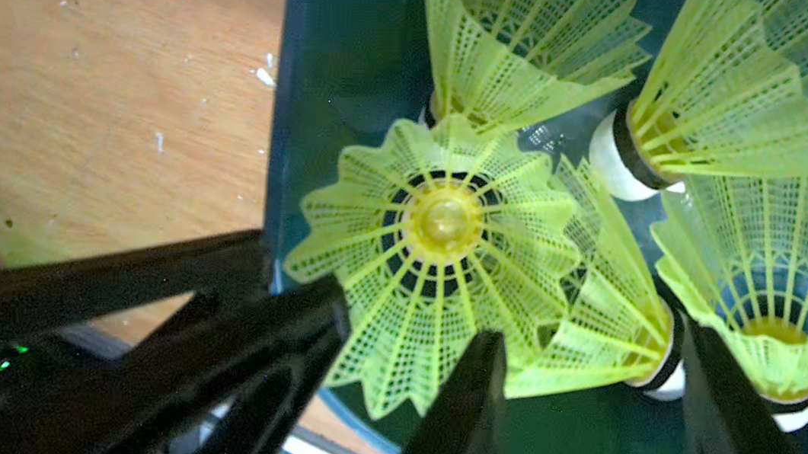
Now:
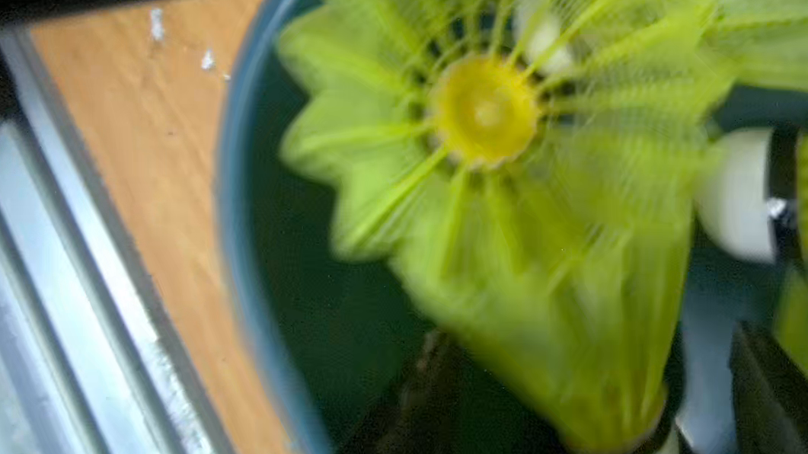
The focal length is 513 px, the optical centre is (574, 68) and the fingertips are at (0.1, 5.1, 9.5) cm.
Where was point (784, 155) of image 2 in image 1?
[622, 130]
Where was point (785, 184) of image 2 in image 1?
[630, 151]
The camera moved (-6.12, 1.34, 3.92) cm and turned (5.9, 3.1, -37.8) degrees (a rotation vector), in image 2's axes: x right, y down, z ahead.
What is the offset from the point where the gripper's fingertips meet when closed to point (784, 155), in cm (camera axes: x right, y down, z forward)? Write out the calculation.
In image 1: (622, 130)
Lens distortion: small
Corrected for the turn = (622, 130) rotated by (-5.9, -3.1, 37.8) degrees = (531, 189)
Disparity in x = 531 - 784 = -253 px
Pixels from centre = 531 - 574 = -43 px
Depth = (focal length * move right - pixels from centre * move ahead) / disparity = (513 * (-6.12) - (-43) * 3.92) / (-253) = (-3139.56 - (-168.56)) / (-253) = -2971 / (-253) = 11.7 cm
Right of the camera ≈ 4.8 cm
Down from the camera ≈ 1.8 cm
Offset = (right, down, depth) - fingertips = (4.8, 1.8, 11.7) - (0.1, 5.1, 9.5) = (4.7, -3.3, 2.2) cm
Between the fingers? no
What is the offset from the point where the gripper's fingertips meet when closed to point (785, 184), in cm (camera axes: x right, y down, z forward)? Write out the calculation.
In image 1: (630, 151)
Lens distortion: small
Corrected for the turn = (630, 151) rotated by (-5.9, -3.1, 37.8) degrees = (524, 211)
Disparity in x = 524 - 785 = -261 px
Pixels from centre = 524 - 574 = -50 px
Depth = (focal length * move right - pixels from centre * move ahead) / disparity = (513 * (-6.12) - (-50) * 3.92) / (-261) = (-3139.56 - (-196)) / (-261) = -2943.56 / (-261) = 11.3 cm
Right of the camera ≈ 4.7 cm
Down from the camera ≈ 2.4 cm
Offset = (right, down, depth) - fingertips = (4.7, 2.4, 11.3) - (0.1, 5.1, 9.5) = (4.6, -2.7, 1.8) cm
Between the fingers? no
